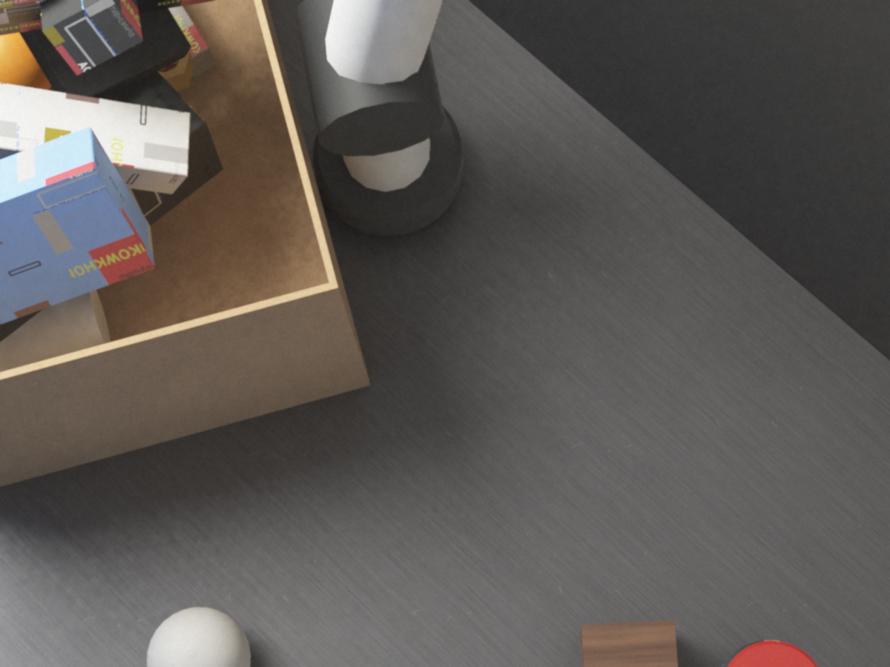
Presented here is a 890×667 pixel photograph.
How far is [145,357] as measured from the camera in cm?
112.6

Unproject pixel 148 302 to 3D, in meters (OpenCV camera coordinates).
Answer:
(-0.208, -0.022, 1.332)

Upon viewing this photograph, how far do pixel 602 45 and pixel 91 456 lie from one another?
94.9 cm

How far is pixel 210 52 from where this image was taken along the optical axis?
1.360m

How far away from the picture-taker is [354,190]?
1.315m

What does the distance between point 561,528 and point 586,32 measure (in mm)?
910

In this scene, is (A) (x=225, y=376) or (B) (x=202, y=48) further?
(B) (x=202, y=48)

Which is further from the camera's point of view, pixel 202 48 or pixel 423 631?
pixel 202 48

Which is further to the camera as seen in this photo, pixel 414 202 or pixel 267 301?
pixel 414 202

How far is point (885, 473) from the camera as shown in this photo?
127.6 cm

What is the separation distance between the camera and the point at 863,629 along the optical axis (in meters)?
1.247

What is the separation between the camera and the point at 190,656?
1.197 meters

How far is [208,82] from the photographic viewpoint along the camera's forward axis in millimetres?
1378

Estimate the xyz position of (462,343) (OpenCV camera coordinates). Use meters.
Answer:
(0.012, 0.007, 1.316)

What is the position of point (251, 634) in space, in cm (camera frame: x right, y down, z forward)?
(-12.9, 20.1, 126.6)

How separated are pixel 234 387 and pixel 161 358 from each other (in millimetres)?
104

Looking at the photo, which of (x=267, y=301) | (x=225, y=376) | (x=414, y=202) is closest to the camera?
(x=267, y=301)

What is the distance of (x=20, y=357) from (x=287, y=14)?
1.071 ft

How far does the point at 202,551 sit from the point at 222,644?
0.096m

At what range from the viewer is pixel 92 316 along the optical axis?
1273 millimetres

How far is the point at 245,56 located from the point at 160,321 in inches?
8.18

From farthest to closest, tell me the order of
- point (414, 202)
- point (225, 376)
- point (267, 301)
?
1. point (414, 202)
2. point (225, 376)
3. point (267, 301)

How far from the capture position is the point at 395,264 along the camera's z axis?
4.379 ft
